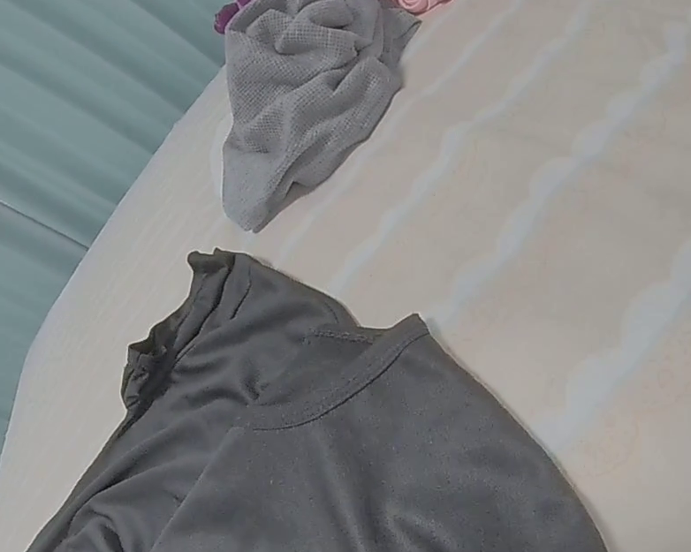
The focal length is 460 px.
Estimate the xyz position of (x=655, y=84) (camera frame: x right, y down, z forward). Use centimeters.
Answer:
(14.5, -9.8, 19.7)

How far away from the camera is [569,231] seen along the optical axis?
7.28 inches

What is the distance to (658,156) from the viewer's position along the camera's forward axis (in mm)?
175

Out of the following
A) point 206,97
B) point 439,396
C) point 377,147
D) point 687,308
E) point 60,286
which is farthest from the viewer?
point 60,286

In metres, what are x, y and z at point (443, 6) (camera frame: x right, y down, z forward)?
(0.089, -0.249, 0.406)

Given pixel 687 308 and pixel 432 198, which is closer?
pixel 687 308

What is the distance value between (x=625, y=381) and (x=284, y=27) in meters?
0.347

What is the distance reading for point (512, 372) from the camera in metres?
0.166

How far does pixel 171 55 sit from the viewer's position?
1.376 m

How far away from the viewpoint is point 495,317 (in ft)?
0.608

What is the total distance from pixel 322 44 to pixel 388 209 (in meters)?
0.151

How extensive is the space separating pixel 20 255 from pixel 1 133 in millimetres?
444

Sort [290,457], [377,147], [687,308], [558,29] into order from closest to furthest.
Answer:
1. [687,308]
2. [290,457]
3. [558,29]
4. [377,147]

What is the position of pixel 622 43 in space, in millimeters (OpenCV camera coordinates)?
(148, -133, 227)

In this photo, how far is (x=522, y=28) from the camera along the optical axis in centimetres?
29.7

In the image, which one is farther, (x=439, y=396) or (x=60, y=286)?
(x=60, y=286)

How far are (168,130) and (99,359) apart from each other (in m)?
1.132

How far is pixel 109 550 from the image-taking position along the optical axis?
0.904ft

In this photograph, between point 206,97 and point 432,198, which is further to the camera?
point 206,97

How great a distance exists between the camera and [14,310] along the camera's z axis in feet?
5.059

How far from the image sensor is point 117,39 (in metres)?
1.296

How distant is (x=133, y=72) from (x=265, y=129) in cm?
128.4

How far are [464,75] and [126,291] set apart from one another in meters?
0.526
